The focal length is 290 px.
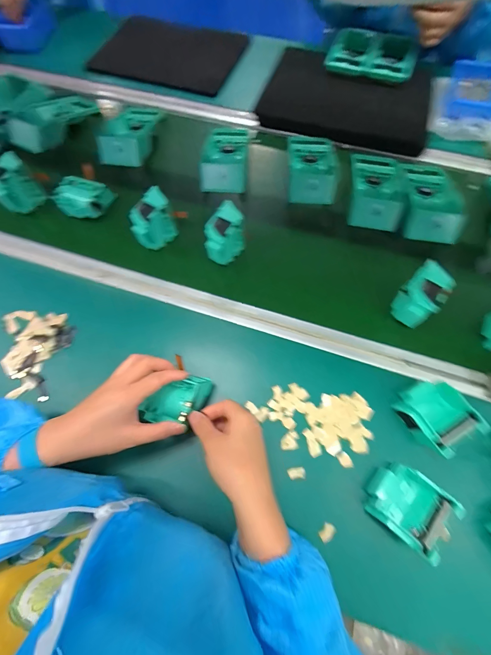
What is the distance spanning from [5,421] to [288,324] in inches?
15.26

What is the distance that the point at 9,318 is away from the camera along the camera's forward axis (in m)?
0.475

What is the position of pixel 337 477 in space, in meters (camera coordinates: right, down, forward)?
(0.120, 0.195, 0.374)

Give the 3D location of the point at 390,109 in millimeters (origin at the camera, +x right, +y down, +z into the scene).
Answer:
(319, -479, 654)

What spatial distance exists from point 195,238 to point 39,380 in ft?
1.096

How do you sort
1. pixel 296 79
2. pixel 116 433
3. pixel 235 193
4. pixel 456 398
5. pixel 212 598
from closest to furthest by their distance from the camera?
pixel 212 598 < pixel 116 433 < pixel 456 398 < pixel 235 193 < pixel 296 79

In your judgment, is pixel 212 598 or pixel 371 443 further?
pixel 371 443

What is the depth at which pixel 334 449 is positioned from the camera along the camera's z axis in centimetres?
38.5

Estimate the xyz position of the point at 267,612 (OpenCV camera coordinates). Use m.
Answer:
(0.018, 0.238, 0.239)

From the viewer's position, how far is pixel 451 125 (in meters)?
0.608

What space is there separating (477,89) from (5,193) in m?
0.991

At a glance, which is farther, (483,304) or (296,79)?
(296,79)

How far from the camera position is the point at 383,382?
0.421 m

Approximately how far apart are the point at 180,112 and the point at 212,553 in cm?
81.1

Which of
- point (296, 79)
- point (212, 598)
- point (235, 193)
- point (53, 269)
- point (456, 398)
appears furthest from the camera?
point (296, 79)

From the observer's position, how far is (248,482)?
0.294m

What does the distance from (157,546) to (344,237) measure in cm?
50.3

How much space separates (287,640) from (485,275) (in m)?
0.585

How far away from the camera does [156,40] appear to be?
30.59 inches

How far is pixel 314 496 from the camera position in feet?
1.216

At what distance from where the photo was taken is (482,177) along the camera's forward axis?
57.7 cm

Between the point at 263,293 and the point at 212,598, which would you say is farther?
the point at 263,293

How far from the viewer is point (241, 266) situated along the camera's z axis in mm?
508
